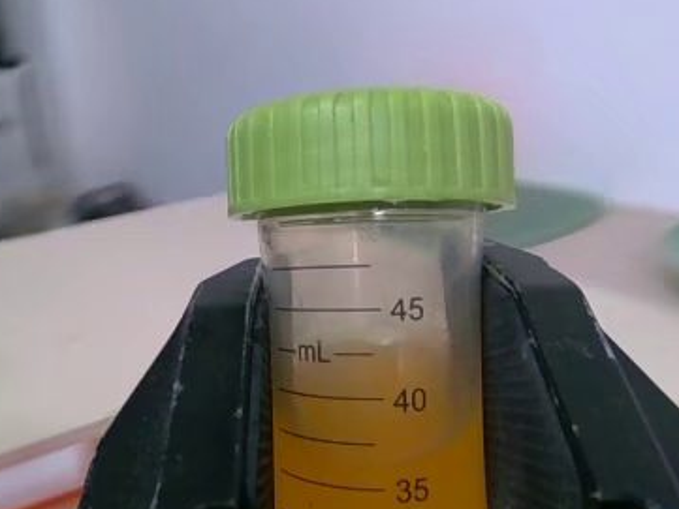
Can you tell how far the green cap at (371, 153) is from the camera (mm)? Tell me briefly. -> From the lens, the green cap at (371, 153) is about 79 millimeters away.
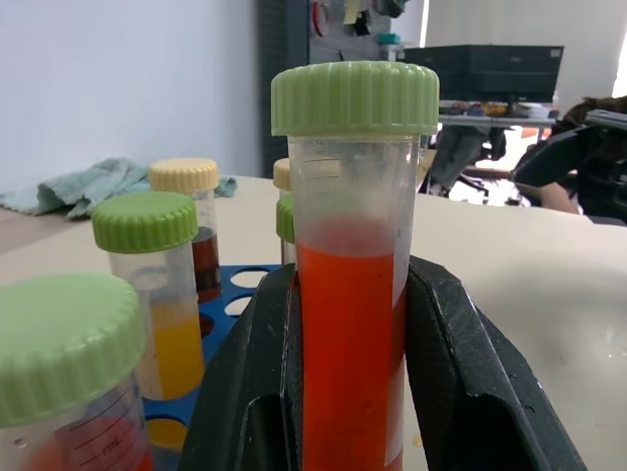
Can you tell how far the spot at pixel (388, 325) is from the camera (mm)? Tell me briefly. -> From the lens, the spot at pixel (388, 325) is about 81 millimeters away.
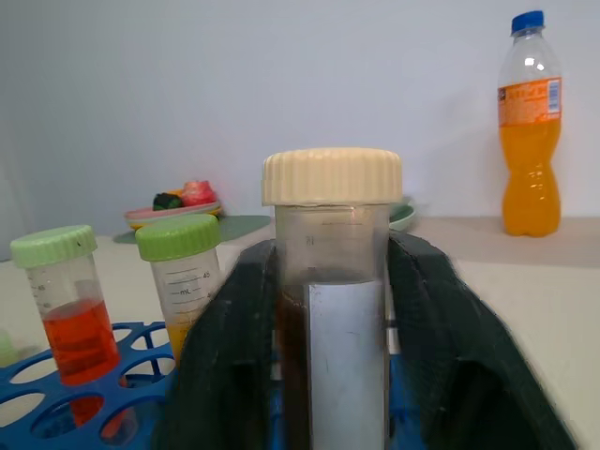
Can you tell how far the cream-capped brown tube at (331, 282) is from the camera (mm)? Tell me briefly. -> From the lens, the cream-capped brown tube at (331, 282) is about 86 millimeters away.
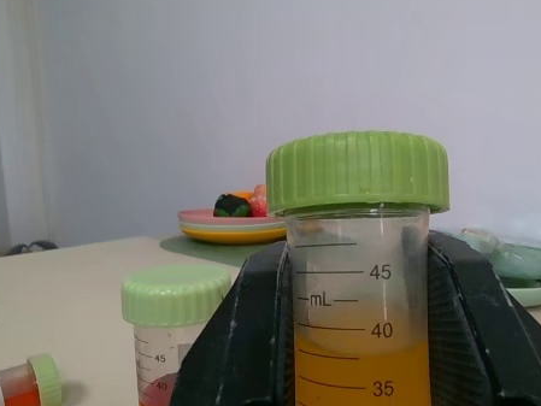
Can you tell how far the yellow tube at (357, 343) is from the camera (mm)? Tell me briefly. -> From the lens, the yellow tube at (357, 343) is about 82 millimeters away.
